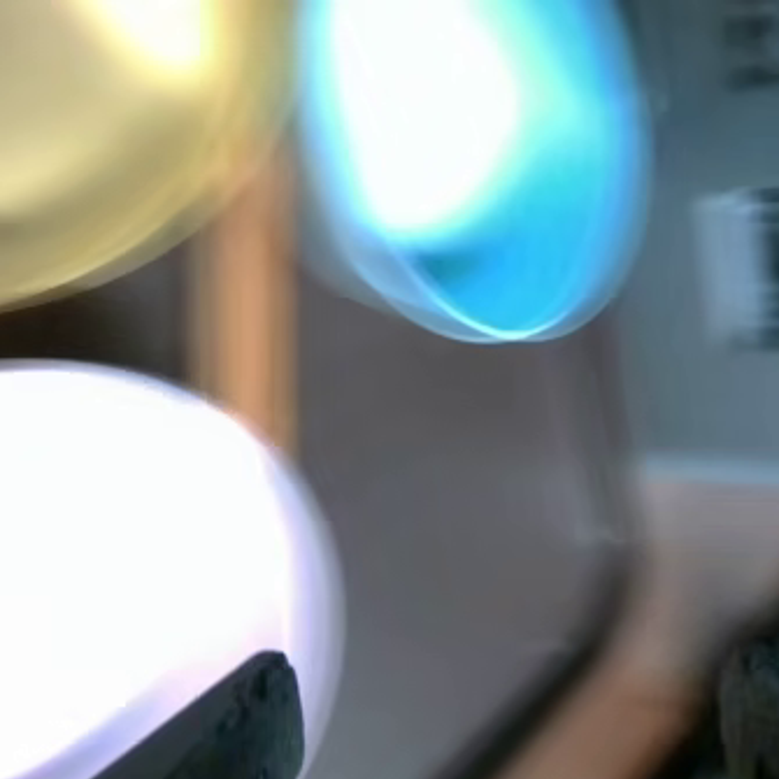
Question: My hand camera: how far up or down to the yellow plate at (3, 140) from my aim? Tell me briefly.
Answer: Target offset 5.6 cm up.

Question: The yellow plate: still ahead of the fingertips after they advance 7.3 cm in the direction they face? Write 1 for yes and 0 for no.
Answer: 1

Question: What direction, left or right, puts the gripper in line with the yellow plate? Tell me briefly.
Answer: Confirmed: left.

